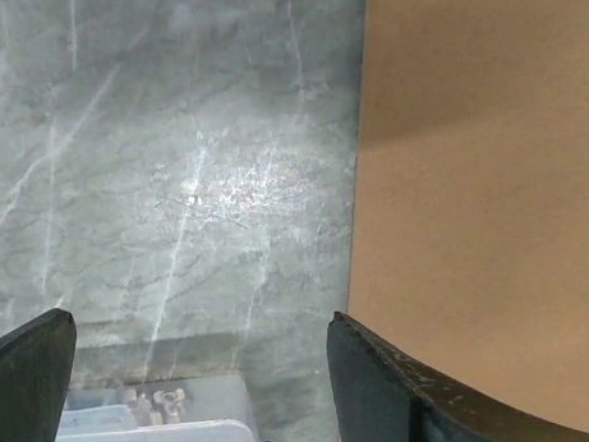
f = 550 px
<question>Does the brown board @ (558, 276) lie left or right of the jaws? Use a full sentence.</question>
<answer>To center on the brown board @ (558, 276), the arm must translate right.</answer>
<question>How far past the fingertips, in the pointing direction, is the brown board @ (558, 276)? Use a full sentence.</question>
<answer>The gripper's remaining advance to be level with the brown board @ (558, 276) is 1.9 in.</answer>
